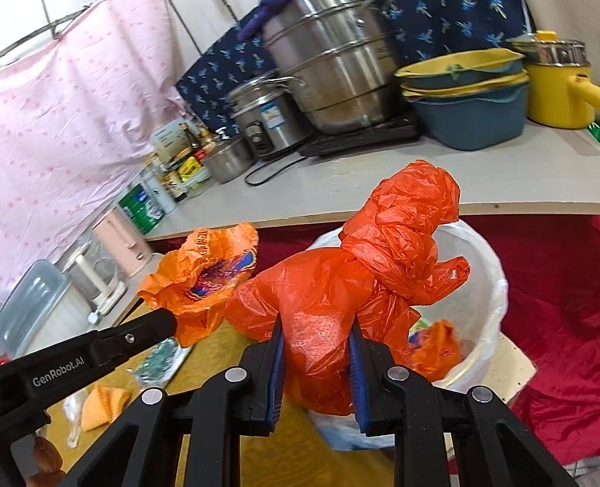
Give me the range from the camera to the bin at (x=491, y=284). [m]
0.205 metres.
Find an orange wrapper and give the pixel.
(x=437, y=347)
Could you estimate how far the surface at (x=251, y=166) is from the camera, in m?
0.923 metres.
